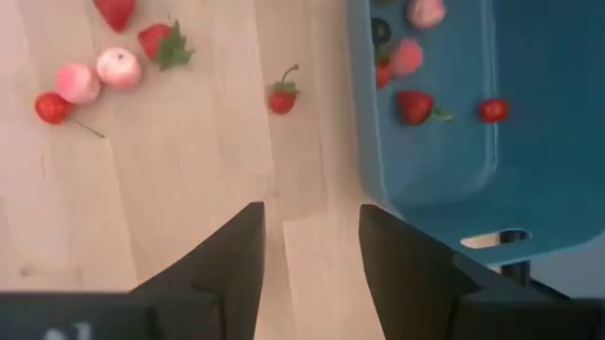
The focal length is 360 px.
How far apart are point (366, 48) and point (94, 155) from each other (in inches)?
9.54

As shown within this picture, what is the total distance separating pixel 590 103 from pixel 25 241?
48.7 centimetres

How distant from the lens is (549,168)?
34.6cm

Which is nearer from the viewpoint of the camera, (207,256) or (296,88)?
(207,256)

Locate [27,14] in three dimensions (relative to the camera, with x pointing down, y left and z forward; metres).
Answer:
(-0.125, 0.221, 0.274)

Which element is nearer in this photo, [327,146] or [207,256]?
[207,256]

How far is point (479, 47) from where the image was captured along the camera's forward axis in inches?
14.73

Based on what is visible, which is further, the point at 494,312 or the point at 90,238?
the point at 90,238

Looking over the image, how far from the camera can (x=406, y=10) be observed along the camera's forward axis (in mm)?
348

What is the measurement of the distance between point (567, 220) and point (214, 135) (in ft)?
1.002

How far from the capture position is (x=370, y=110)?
0.957 feet

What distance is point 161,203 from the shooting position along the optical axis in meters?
0.321

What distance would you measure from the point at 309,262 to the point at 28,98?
28.8 cm

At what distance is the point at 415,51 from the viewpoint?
0.333 m

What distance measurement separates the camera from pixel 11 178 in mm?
288

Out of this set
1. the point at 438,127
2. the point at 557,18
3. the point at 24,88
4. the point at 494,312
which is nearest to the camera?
the point at 494,312

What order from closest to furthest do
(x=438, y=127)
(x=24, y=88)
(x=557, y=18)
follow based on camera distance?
(x=24, y=88)
(x=557, y=18)
(x=438, y=127)

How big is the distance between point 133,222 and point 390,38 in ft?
0.952

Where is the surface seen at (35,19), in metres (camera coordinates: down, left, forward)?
(-0.121, 0.215, 0.276)

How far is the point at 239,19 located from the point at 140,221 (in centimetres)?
20.1

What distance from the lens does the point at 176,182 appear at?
32.3 cm

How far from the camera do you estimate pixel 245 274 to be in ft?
0.243

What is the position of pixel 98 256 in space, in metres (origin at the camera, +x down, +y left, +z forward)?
(0.077, 0.183, 0.314)
